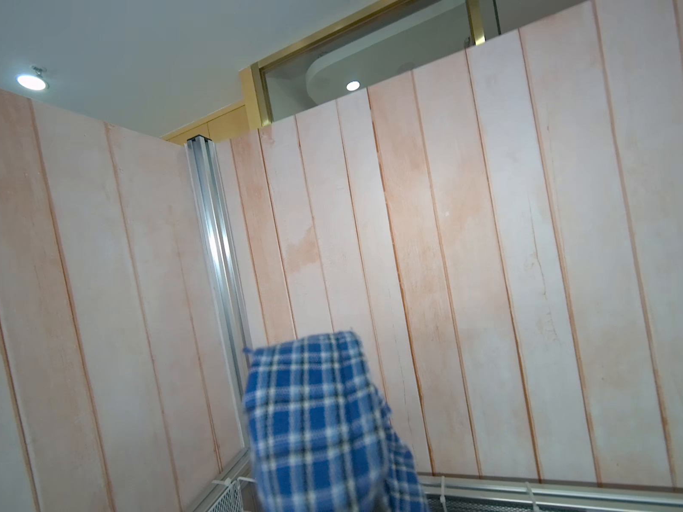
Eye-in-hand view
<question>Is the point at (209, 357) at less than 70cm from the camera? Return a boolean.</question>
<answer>True</answer>
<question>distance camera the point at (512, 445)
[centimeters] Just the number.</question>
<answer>39.1</answer>
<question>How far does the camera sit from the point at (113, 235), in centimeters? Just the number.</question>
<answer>35.2</answer>
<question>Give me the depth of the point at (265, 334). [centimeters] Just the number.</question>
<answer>48.8</answer>
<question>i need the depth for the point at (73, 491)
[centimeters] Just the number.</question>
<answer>27.5</answer>
